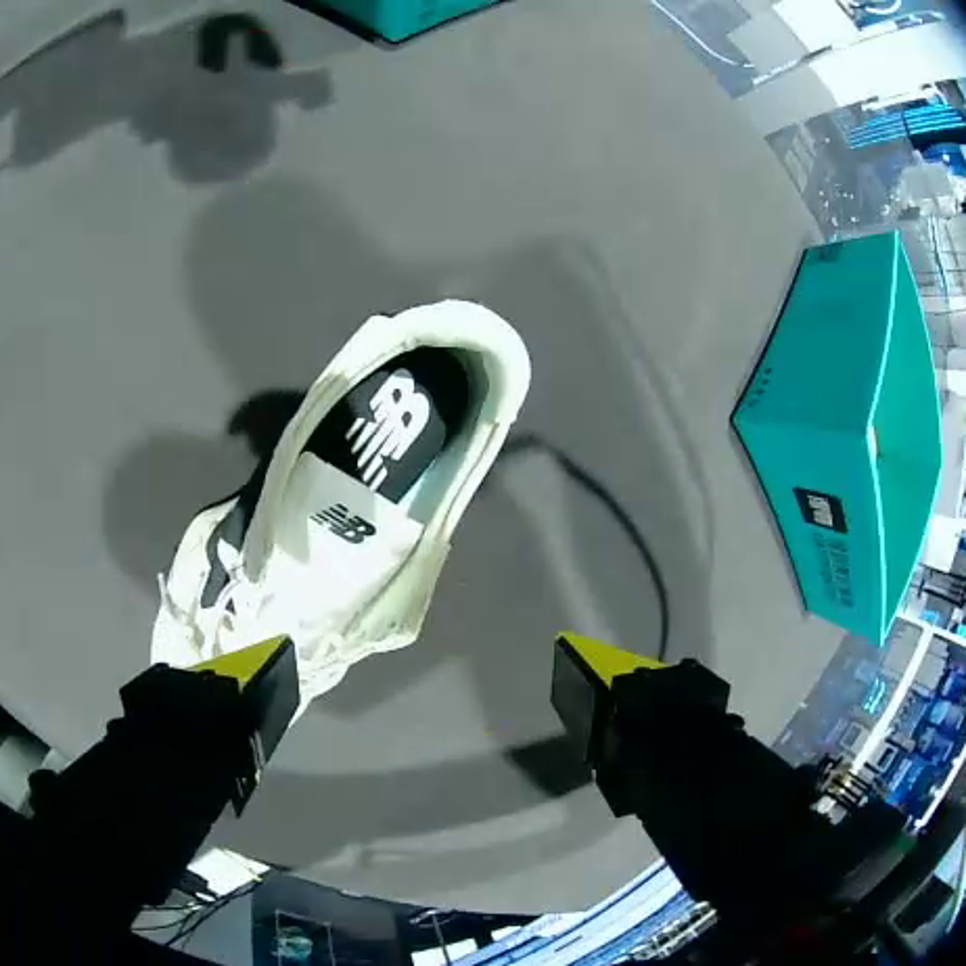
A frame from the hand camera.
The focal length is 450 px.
Width of the white tongue at column 343, row 538 please. Measure in cm. Number only. 4.7
What distance separates the black insole at column 400, row 417 from the camera? Measure in cm. Number only. 21.6
